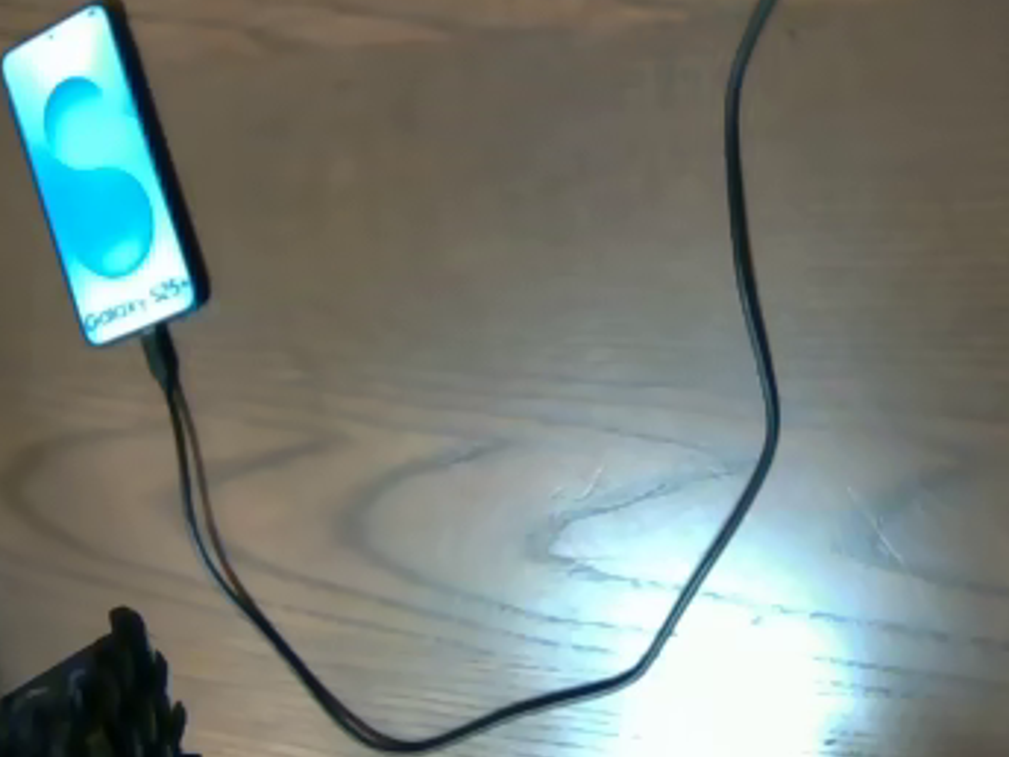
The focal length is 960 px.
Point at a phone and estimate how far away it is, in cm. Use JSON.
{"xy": [95, 145], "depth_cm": 46.3}
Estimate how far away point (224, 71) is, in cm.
44.8
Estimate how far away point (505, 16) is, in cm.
40.8
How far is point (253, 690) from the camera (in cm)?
47.1
